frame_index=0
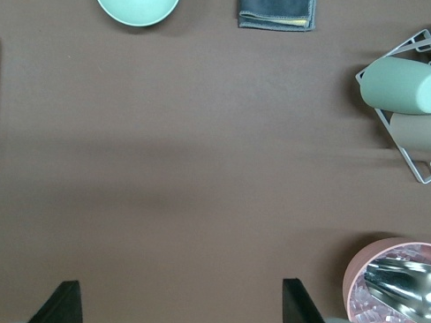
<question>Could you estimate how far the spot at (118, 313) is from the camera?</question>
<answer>I'd estimate 0.632 m.</answer>
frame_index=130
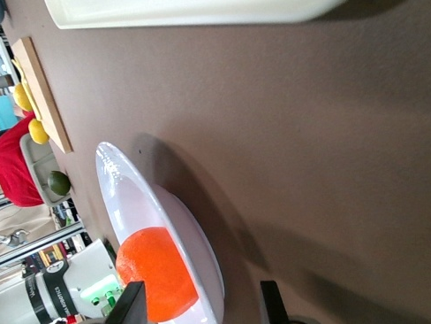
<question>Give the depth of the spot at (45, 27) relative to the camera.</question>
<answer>0.502 m or so.</answer>
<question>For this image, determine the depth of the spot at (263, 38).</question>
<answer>0.127 m, roughly.</answer>
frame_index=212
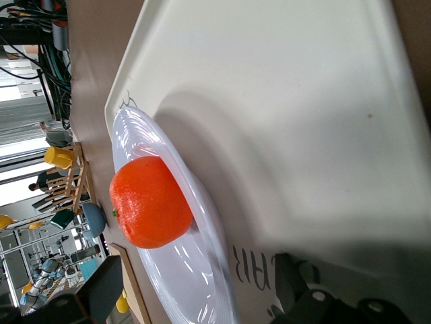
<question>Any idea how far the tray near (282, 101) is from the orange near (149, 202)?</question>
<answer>Close to 0.118 m.</answer>
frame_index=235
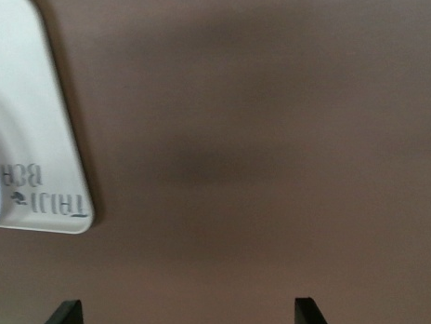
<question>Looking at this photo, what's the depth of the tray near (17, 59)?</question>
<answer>0.355 m from the camera.</answer>
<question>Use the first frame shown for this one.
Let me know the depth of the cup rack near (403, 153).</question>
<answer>I'd estimate 0.589 m.</answer>
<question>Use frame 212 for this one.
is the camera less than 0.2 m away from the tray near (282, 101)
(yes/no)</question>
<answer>Yes</answer>
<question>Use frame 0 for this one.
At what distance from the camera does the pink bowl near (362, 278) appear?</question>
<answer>Looks like 0.586 m.</answer>
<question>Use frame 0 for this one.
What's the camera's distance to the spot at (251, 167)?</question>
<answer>Around 0.595 m.</answer>
